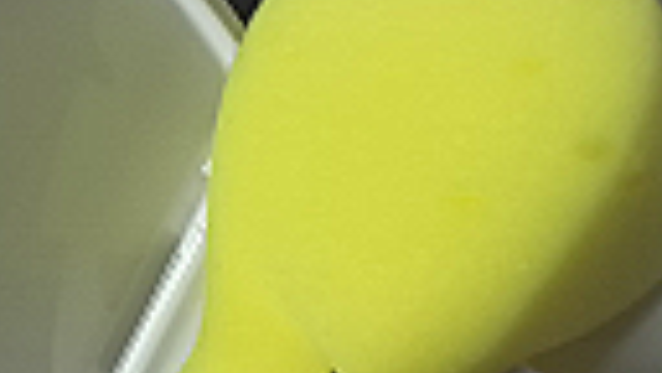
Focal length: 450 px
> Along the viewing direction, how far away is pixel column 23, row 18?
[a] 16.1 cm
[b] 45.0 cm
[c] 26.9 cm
a
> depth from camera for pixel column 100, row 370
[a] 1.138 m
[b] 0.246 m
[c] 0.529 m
b
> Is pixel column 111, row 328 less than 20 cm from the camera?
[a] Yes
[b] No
b
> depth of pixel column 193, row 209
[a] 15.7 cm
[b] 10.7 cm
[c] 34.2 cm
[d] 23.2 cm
d
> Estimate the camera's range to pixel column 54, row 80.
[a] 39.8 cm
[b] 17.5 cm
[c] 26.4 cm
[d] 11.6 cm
b
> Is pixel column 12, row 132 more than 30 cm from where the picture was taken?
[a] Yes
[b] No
b
